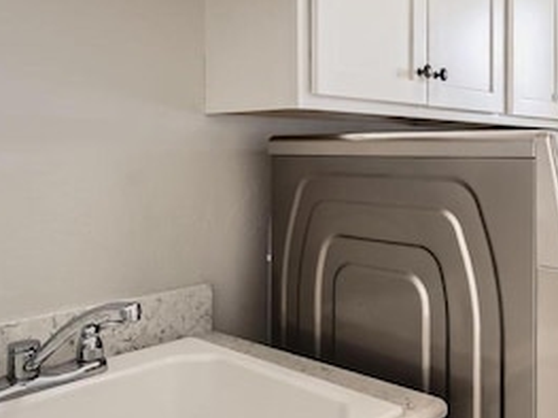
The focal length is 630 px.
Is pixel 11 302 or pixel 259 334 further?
pixel 259 334

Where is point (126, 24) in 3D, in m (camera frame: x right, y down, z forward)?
(-0.33, -0.42, 1.51)

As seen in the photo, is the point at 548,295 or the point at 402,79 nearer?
the point at 548,295

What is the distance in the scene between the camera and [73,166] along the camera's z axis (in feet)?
4.78

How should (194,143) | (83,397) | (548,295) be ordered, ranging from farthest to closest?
(194,143) > (83,397) > (548,295)

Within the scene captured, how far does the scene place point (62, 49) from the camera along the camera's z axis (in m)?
1.43

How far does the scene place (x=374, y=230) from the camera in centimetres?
137

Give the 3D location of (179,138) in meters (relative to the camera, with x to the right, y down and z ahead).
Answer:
(-0.23, -0.17, 1.61)

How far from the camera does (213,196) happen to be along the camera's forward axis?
1.68m

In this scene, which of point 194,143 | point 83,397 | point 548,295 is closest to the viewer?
point 548,295

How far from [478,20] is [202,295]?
1.05m

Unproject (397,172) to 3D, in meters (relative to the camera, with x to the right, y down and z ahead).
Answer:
(0.26, -0.08, 1.32)

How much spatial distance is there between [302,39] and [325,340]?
0.70 meters

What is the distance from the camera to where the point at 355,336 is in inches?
56.6

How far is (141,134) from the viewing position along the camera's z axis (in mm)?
1544

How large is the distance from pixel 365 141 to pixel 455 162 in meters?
0.24

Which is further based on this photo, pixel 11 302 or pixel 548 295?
pixel 11 302

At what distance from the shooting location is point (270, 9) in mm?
1367

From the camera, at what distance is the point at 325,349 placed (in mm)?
1522

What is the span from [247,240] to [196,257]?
15 cm

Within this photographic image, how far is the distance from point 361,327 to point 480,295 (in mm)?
339

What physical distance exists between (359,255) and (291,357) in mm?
263

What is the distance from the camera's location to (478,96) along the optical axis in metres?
1.68
